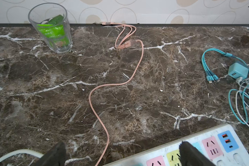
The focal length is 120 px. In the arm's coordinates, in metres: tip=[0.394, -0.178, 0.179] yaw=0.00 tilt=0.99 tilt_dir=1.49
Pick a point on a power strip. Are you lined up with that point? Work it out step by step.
Power strip: at (237, 160)
Where the gripper would land if lowered straight down: (113, 151)
Offset right in the image: about 0.247 m
Offset up in the image: about -0.017 m
Image right, in the arm's axes = (cos(yaw), sin(yaw)) = (cos(0.00), sin(0.00)) = (1.000, 0.000)
Image up, in the arm's axes = (-sin(yaw), cos(yaw)) = (0.000, 1.000)
Move = offset right * image right + offset up * image up = 0.247 * (1.000, 0.000) + (-0.017) * (0.000, 1.000) = (0.247, -0.017) m
New position = tip + move = (0.394, -0.178) + (0.247, -0.017) = (0.641, -0.195) m
Length of the move = sqrt(0.247^2 + (-0.017)^2) = 0.248 m
Lined up (within 0.02 m)? 0.248 >= 0.02, so no
